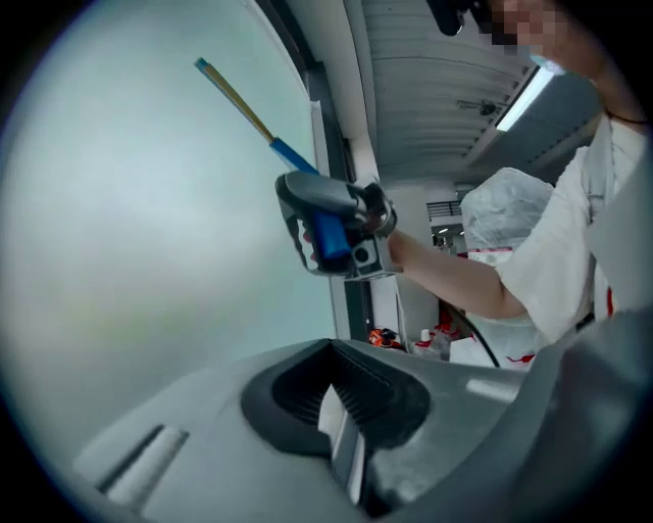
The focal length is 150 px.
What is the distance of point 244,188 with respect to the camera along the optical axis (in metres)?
0.238

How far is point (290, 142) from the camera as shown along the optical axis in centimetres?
38.4

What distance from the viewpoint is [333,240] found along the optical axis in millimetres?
162

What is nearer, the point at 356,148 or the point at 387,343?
the point at 387,343

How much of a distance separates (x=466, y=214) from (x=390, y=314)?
134.3 centimetres

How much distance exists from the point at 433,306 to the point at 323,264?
156.1 cm

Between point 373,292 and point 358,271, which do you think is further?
point 373,292

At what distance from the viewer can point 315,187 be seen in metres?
0.133

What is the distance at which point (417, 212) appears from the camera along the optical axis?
53.83 inches

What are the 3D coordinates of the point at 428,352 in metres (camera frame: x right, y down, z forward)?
(0.732, 0.672, 0.921)

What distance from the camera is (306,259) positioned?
0.587 ft

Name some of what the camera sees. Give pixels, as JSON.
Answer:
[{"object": "squeegee", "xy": [259, 123]}]

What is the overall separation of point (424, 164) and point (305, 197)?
11.344ft

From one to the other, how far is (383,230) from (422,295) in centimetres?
145.6

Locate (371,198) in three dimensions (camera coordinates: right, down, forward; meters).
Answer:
(0.059, -0.086, 0.197)

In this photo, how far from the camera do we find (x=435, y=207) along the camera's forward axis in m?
6.406

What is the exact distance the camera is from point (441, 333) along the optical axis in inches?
40.43
